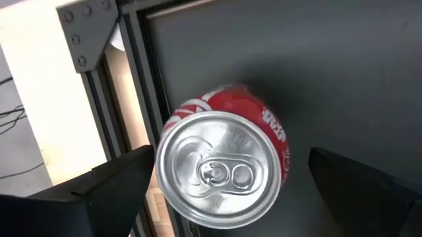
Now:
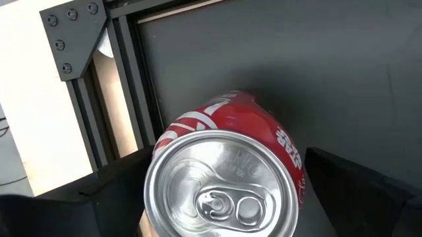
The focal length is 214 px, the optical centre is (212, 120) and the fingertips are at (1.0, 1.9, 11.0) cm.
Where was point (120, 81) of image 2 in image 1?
[131, 72]
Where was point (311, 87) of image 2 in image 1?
[309, 80]
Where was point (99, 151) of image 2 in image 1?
[111, 137]
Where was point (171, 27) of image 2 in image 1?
[178, 22]
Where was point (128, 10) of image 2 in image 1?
[138, 7]
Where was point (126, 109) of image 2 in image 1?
[136, 99]
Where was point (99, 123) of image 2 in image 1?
[112, 111]
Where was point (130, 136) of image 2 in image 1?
[140, 124]
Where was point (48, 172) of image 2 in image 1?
[64, 158]
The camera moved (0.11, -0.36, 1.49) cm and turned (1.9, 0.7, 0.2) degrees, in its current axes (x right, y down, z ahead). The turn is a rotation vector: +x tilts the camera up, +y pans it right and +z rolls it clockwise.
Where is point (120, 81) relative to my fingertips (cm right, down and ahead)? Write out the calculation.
Same point in image 1: (131, 72)
Lens distortion: small
With the camera's turn undone = (131, 72) rotated by (-1.9, -0.7, -0.2) degrees = (128, 79)
Disparity in x = 128 - 120 = 8 px, too small to triangulate
Estimated depth ≈ 19.3 cm
Right of the camera = (x - centre x) × depth / focal length = (120 - 212) × 19.3 / 214 = -8.3 cm
Down from the camera = (y - centre y) × depth / focal length = (81 - 120) × 19.3 / 214 = -3.5 cm
From the fingertips = (right, down, depth) - fingertips = (-8.3, -3.5, 19.3) - (1.0, 1.9, 11.0) = (-9.3, -5.4, 8.3) cm
Between the fingers? no
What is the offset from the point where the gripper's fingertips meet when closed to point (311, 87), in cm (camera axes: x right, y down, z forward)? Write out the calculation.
Same point in image 1: (309, 80)
Lens distortion: small
With the camera's turn undone = (309, 80) rotated by (-1.9, -0.7, -0.2) degrees = (305, 87)
Disparity in x = 305 - 311 = -6 px, too small to triangulate
Estimated depth ≈ 17.5 cm
Right of the camera = (x - centre x) × depth / focal length = (311 - 212) × 17.5 / 214 = 8.1 cm
Down from the camera = (y - centre y) × depth / focal length = (87 - 120) × 17.5 / 214 = -2.7 cm
From the fingertips = (right, down, depth) - fingertips = (8.1, -2.7, 17.5) - (1.0, 1.9, 11.0) = (7.1, -4.6, 6.5) cm
Between the fingers? no
